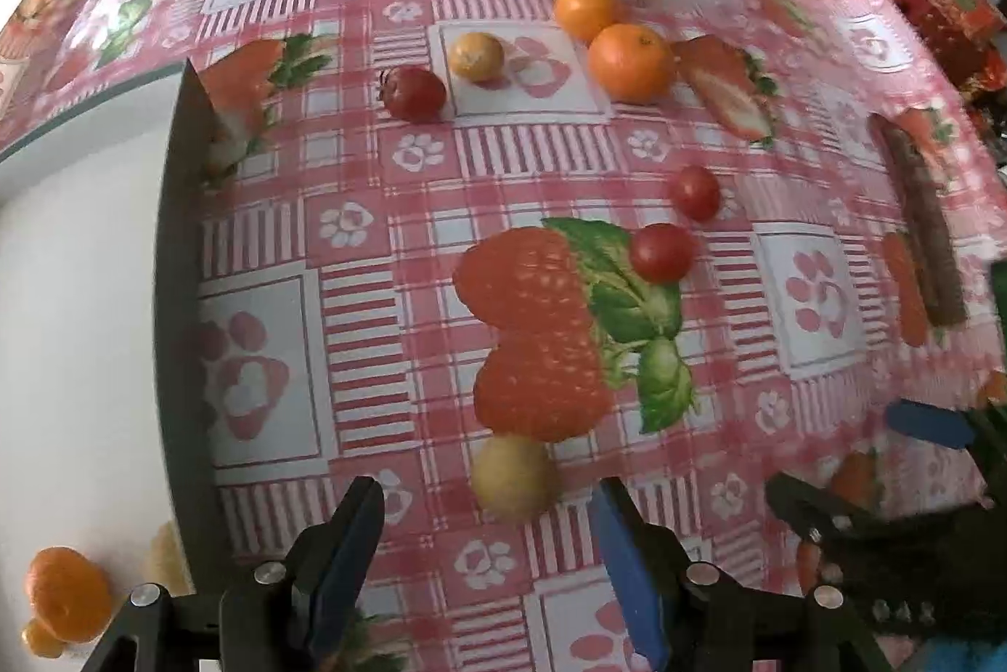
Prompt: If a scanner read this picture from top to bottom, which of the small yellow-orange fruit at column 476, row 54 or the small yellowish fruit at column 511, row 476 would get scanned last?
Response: the small yellowish fruit

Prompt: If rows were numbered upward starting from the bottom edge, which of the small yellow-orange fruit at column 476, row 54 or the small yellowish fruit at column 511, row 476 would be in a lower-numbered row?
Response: the small yellowish fruit

